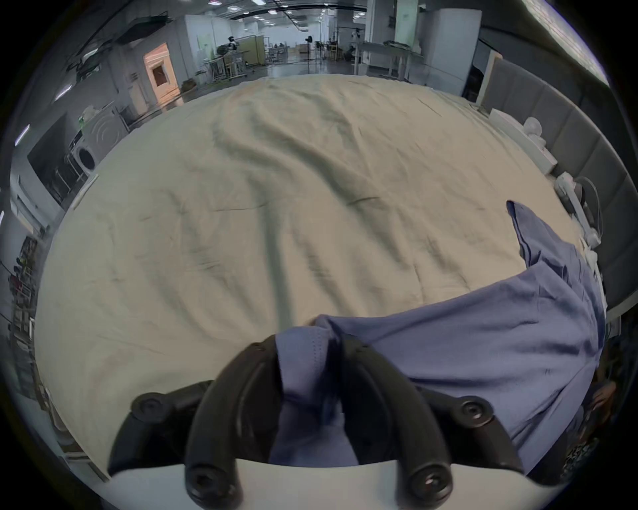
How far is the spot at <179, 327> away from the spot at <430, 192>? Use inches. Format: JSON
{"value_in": 9.7}

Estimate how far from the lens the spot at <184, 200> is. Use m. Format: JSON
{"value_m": 0.163}

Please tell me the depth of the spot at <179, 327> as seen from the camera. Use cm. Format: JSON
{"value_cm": 10.4}

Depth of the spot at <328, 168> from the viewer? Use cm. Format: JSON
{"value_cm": 17.4}

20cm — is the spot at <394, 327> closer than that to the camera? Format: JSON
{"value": true}

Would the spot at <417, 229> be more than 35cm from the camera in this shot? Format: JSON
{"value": false}

